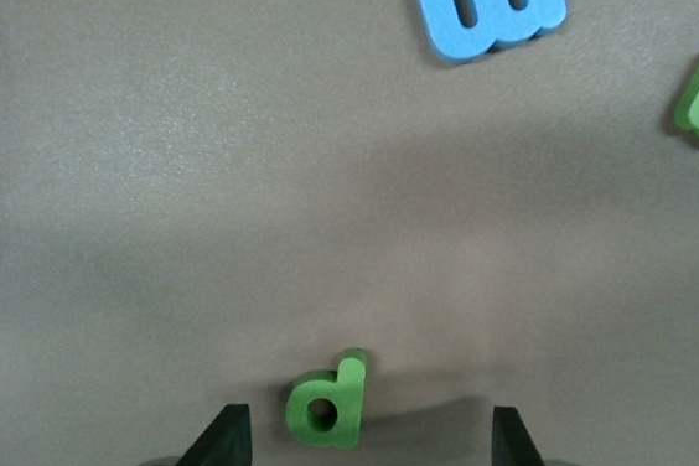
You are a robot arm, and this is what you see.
L/R offset to the small green letter at 337,389:
left by 9 millimeters
